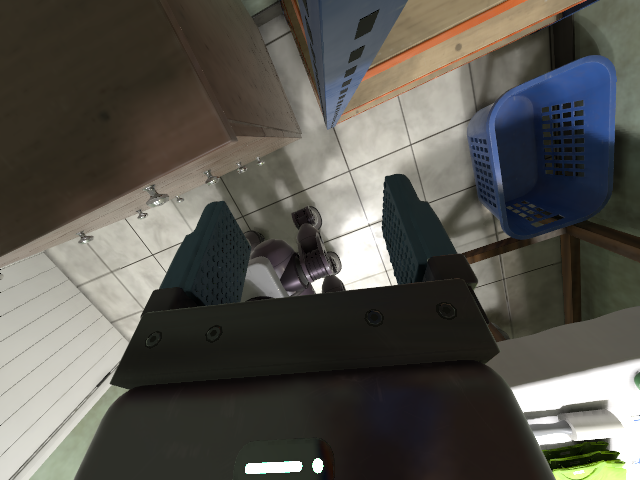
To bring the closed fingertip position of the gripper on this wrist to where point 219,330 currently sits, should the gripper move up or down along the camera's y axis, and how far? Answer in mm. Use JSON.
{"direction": "down", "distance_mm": 38}

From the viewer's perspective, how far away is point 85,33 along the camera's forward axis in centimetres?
20.8

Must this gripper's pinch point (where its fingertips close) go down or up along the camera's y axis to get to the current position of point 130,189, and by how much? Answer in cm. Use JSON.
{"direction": "up", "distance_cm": 4.2}

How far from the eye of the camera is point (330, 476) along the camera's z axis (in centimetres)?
4.2

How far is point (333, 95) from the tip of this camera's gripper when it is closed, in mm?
172

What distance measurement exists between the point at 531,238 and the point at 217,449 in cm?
140.4

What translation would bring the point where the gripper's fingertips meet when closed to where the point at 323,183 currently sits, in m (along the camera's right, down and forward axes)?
(0.023, -0.267, 1.060)

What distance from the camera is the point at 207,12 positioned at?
36.3cm

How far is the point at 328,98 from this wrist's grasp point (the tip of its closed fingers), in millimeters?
173

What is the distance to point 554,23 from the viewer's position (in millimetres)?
920

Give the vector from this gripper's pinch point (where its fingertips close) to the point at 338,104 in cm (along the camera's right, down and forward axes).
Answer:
(3.1, -17.4, 20.1)

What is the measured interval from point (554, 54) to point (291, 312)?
1512 millimetres

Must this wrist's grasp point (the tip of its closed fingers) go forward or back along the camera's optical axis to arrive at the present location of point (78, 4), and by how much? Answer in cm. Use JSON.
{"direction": "forward", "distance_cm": 7.0}

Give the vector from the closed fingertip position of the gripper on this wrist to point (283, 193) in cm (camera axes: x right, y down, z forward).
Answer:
(-17.9, -22.3, 108.5)

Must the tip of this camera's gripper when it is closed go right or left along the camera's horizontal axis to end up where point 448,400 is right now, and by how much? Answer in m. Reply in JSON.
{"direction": "right", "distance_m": 0.031}

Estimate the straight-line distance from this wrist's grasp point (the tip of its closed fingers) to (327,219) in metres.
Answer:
1.136

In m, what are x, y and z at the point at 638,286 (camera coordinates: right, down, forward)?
(1.310, 0.191, 0.987)

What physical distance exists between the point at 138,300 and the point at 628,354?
2079 millimetres

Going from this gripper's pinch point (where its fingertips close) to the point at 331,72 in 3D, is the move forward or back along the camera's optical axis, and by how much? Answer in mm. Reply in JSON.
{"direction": "forward", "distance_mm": 20}

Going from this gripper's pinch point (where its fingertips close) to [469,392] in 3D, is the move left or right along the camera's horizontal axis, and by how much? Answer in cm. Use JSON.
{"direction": "right", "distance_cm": 3.5}
